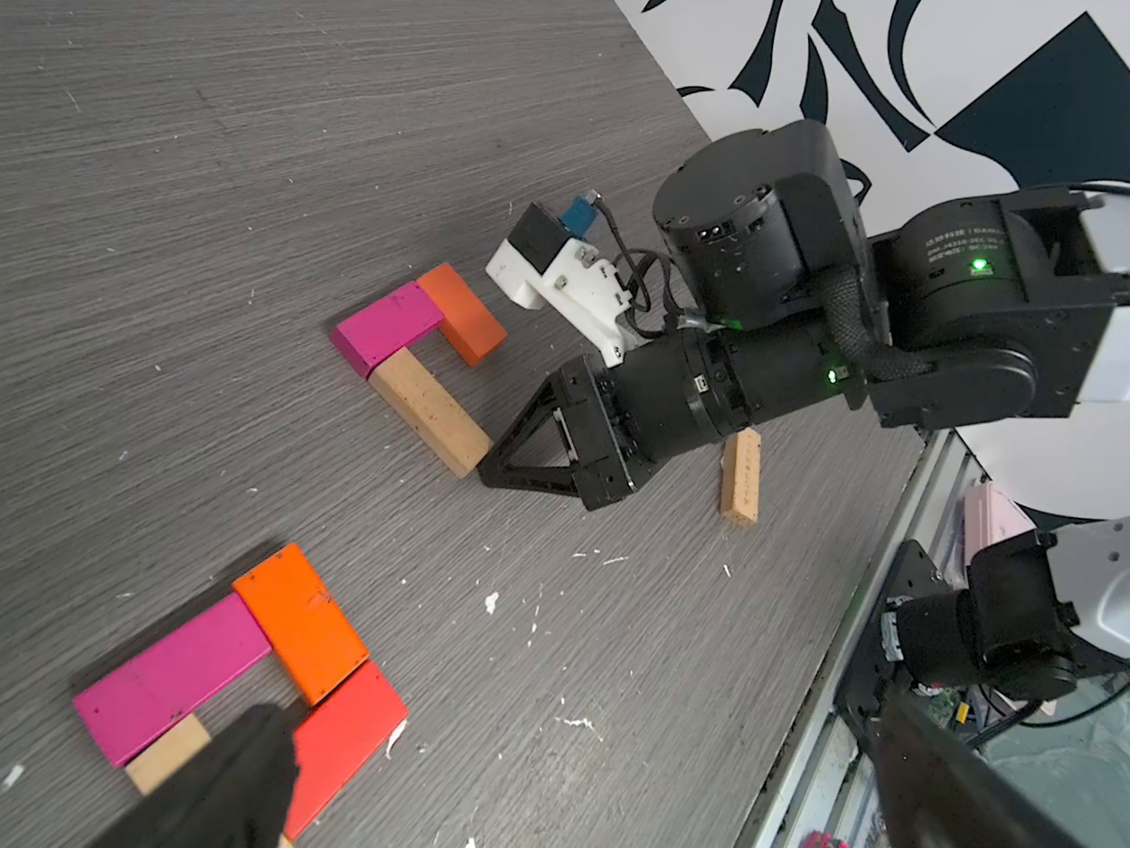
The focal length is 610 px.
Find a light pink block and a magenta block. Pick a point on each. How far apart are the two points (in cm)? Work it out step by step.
Light pink block: at (194, 662), depth ≈ 24.0 cm
Magenta block: at (400, 319), depth ≈ 35.7 cm
Offset in the image plane ≈ 15.0 cm
Depth offset = 35.7 - 24.0 = 11.7 cm
Total distance = sqrt(offset in the image plane^2 + depth offset^2) = sqrt(15.0^2 + 11.7^2) = 19.0 cm
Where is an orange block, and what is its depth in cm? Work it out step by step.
Pixel: (285, 594)
Edge pixels: (263, 563), (341, 680)
Apparent size = sqrt((341 - 263)^2 + (680 - 563)^2) = 141 px
True size ≈ 5.9 cm
Depth = focal length * true size / apparent size = 610 * 5.9 / 141 = 25.5 cm
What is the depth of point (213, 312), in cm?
31.5
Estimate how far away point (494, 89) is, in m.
0.519
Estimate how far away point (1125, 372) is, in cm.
22.3
